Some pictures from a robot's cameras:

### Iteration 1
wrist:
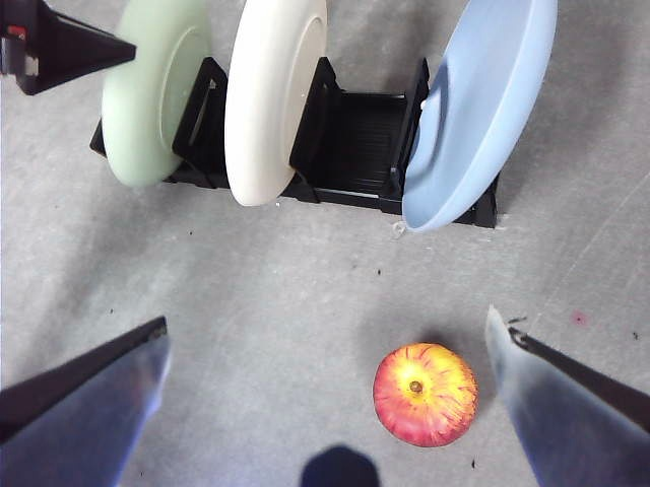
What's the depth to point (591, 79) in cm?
39.0 centimeters


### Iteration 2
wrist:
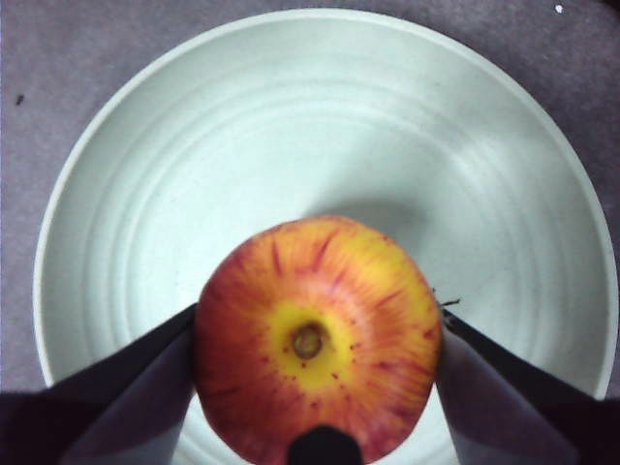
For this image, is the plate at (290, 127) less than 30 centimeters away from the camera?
yes


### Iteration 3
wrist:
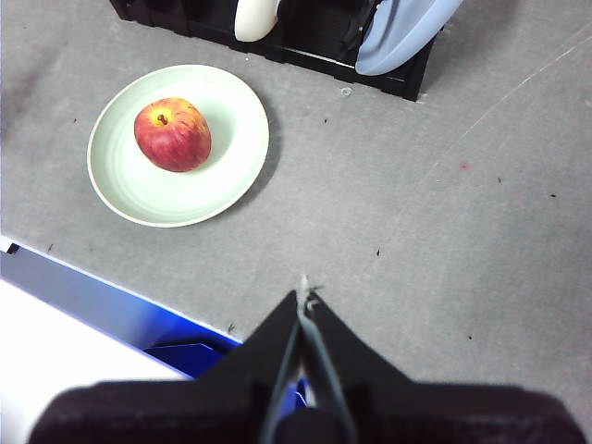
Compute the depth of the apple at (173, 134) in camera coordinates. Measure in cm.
40.3 centimeters

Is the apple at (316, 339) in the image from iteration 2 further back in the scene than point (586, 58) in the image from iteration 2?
no

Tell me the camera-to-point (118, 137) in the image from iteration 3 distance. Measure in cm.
47.3 centimeters

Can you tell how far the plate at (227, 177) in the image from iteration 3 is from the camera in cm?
45.5 centimeters

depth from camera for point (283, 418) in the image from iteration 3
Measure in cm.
7.6 centimeters

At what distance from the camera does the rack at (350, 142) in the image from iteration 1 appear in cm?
45.1 centimeters

